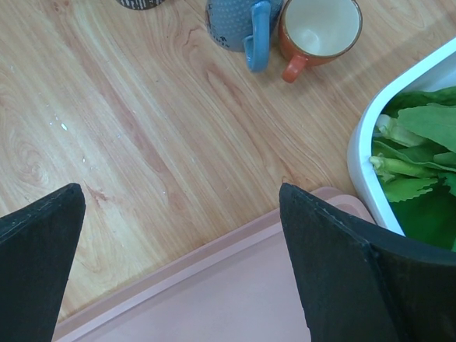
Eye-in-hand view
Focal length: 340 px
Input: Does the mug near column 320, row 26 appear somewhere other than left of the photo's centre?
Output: yes
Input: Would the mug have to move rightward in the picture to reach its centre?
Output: no
